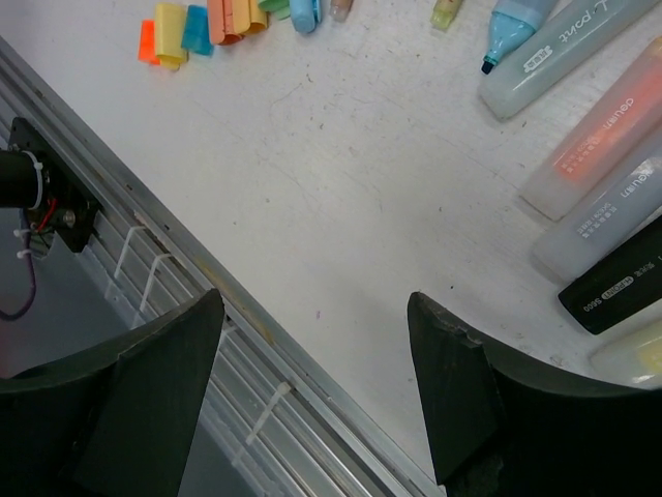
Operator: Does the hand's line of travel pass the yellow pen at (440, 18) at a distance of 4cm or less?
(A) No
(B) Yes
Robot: A
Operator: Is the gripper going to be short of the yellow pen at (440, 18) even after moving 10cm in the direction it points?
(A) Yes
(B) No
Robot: A
